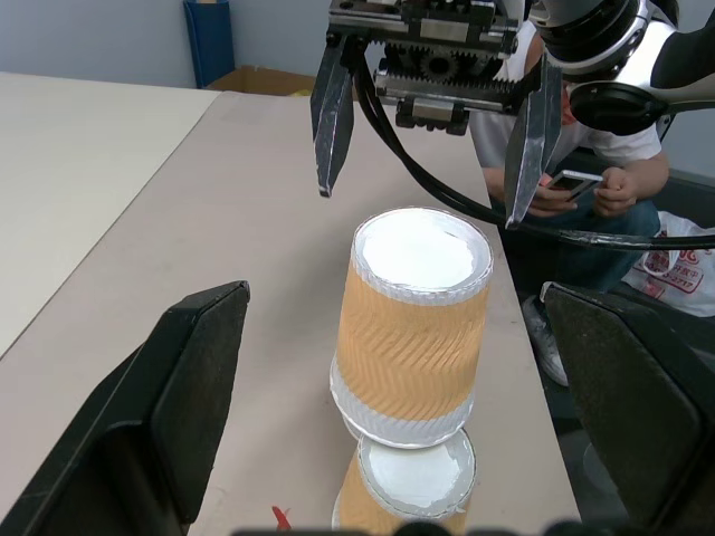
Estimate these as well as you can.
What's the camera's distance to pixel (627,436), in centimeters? 7.2 centimeters
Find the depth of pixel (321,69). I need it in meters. 0.183 meters
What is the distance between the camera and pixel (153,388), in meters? 0.062 meters
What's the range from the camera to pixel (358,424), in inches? 7.3 inches
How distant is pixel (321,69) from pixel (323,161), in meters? 0.041 meters
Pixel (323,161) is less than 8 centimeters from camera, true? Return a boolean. false
